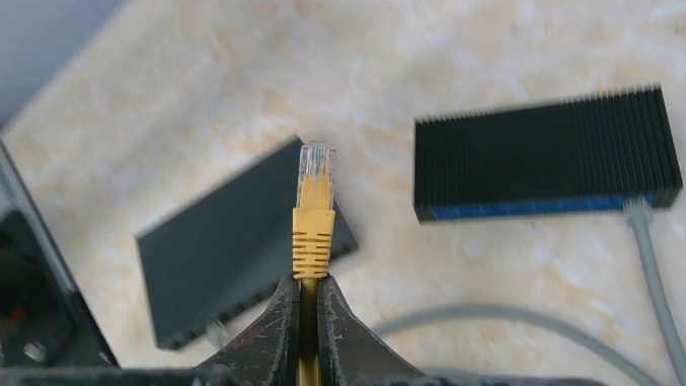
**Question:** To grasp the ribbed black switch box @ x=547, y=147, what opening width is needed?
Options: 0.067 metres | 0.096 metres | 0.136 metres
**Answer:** 0.067 metres

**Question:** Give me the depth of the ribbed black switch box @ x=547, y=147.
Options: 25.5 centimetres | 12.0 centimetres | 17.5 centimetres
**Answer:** 25.5 centimetres

